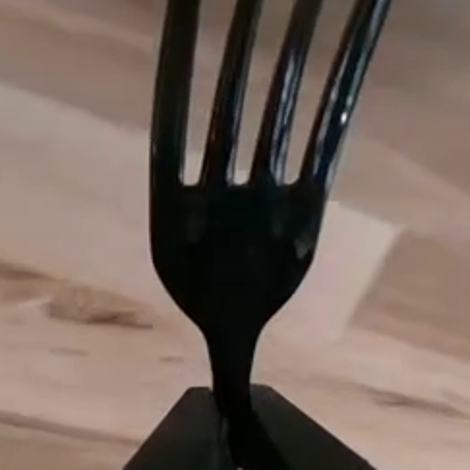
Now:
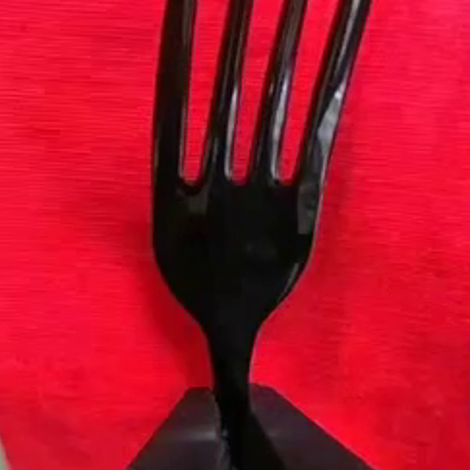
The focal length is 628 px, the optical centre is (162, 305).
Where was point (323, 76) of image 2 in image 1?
moved
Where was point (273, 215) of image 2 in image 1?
moved
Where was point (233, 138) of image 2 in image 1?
moved
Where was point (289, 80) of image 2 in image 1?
moved
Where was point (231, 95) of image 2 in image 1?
moved
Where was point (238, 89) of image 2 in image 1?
moved
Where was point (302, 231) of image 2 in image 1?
moved
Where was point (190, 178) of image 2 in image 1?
moved
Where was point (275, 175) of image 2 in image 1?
moved
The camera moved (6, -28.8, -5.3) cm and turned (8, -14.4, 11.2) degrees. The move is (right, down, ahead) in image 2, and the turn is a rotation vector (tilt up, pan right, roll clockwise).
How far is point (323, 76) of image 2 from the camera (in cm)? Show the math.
In image 1: it moved, so can't triangulate
Depth ≈ 8.9 cm
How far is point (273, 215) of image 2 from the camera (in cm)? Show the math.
In image 1: it moved, so can't triangulate
Depth ≈ 9.3 cm
